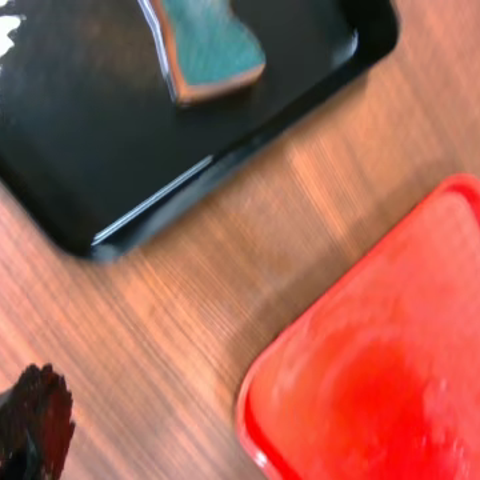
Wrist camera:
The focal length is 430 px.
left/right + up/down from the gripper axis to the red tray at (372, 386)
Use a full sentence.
Aligning the claw with the red tray at (372, 386) in the tool frame takes 7.5 cm to the right and 19.5 cm down.
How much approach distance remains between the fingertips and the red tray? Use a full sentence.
Measured along the approach axis, the fingertips are short of the red tray by 20.1 cm.
